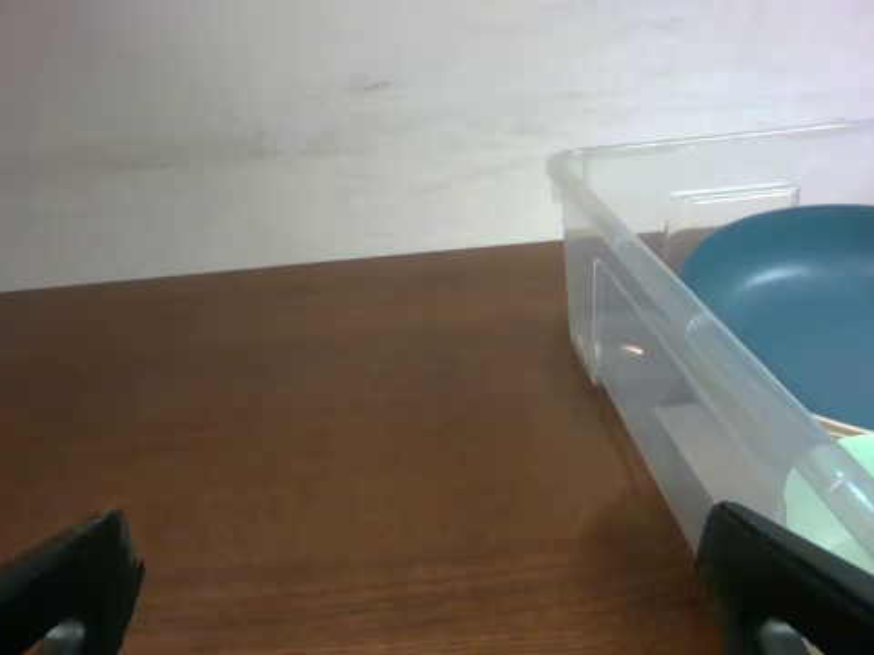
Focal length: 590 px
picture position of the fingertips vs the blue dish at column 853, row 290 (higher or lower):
lower
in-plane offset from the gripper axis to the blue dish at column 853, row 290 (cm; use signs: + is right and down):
[28, 7]
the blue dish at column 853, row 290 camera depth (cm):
39
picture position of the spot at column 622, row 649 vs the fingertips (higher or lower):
lower
